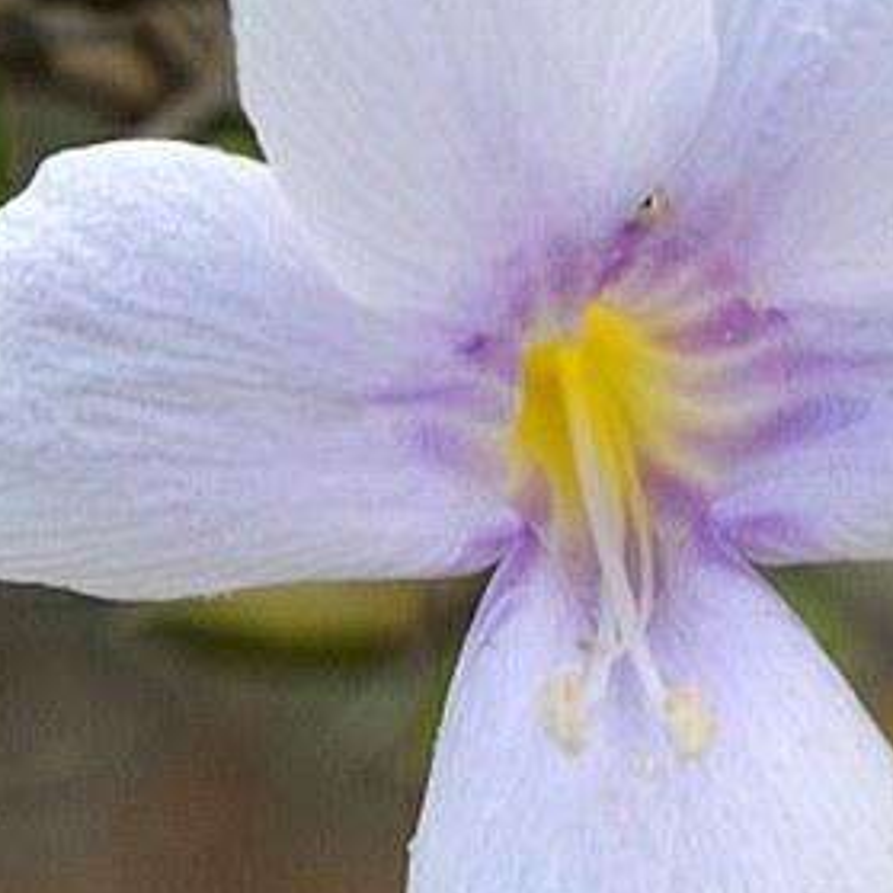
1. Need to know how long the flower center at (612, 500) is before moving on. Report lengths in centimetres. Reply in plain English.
1.8 cm.
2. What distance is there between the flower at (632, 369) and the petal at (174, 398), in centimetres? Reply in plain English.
I'd say 2.2 cm.
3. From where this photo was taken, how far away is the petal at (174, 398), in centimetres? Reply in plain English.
Maybe 18.3 cm.
